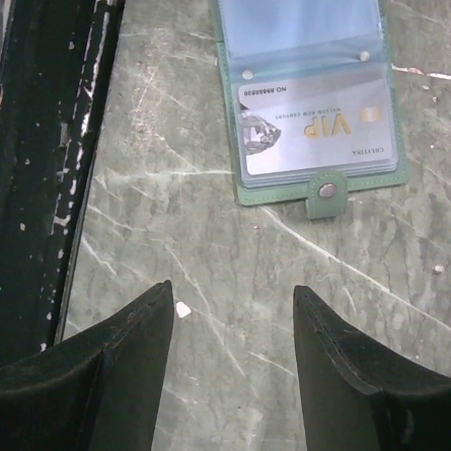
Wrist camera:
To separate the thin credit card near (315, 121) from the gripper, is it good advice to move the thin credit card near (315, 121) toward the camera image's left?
No.

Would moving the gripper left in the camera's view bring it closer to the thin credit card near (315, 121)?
No.

